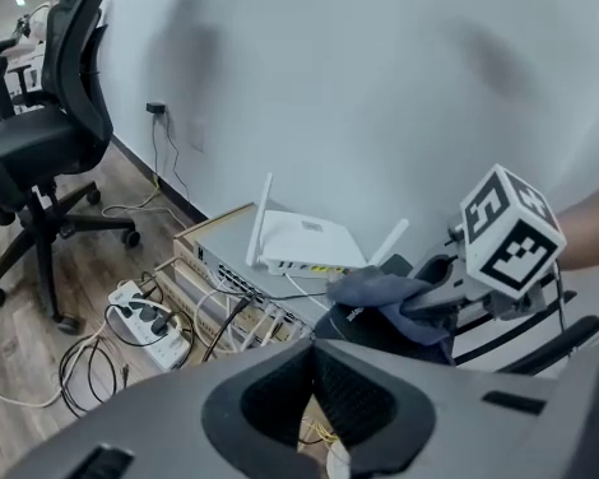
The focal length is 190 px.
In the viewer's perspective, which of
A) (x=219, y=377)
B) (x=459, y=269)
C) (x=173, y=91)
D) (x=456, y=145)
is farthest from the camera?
(x=173, y=91)

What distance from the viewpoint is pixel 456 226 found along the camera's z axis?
161 mm

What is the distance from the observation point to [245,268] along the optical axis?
10.51 inches

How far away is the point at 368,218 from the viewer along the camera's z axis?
413 mm

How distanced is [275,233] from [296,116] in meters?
0.28

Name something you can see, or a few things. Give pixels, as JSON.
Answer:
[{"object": "office chair", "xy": [18, 149]}]

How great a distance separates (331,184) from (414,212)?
0.619 ft

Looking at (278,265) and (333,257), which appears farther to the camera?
(333,257)

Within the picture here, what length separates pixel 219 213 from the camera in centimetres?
66.6

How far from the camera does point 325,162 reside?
1.328 ft

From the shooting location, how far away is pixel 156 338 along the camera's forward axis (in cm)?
33.0

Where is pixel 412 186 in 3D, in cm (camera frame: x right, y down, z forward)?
(22.0, -10.6, 33.6)

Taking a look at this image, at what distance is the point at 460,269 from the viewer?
160mm

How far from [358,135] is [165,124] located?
74.7 centimetres

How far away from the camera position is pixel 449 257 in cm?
18.6

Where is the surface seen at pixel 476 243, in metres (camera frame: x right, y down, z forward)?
(0.142, 0.003, 0.121)

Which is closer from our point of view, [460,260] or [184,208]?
[460,260]

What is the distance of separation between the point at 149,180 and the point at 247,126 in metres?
0.77
